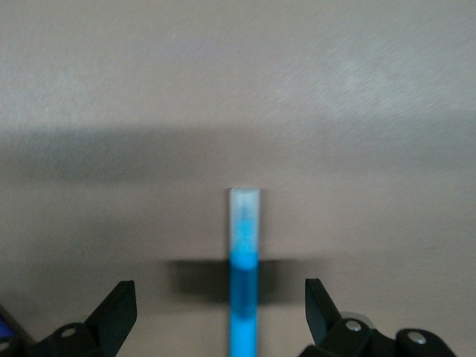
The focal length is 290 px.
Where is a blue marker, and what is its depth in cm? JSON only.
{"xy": [243, 198], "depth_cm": 15.6}
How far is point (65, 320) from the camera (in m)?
0.17
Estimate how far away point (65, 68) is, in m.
0.15
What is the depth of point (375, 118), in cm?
15.1
